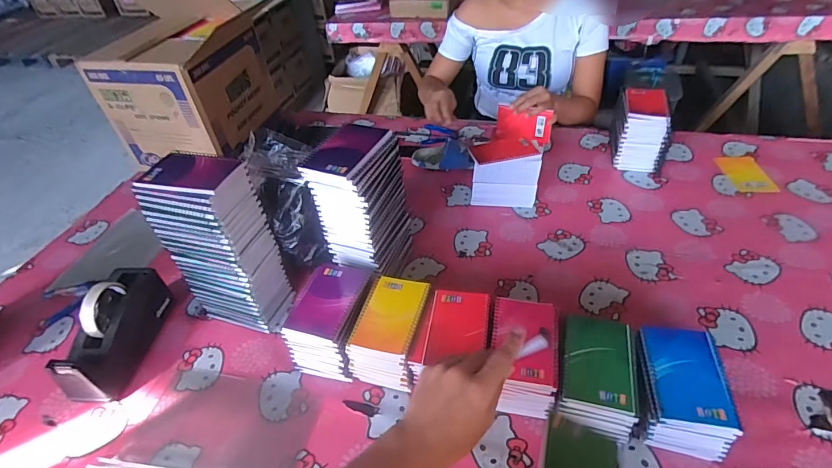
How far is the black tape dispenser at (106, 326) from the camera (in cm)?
68.6
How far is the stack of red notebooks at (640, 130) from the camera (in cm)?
98.9
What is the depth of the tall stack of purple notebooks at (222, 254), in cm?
68.8
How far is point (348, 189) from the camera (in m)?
0.686
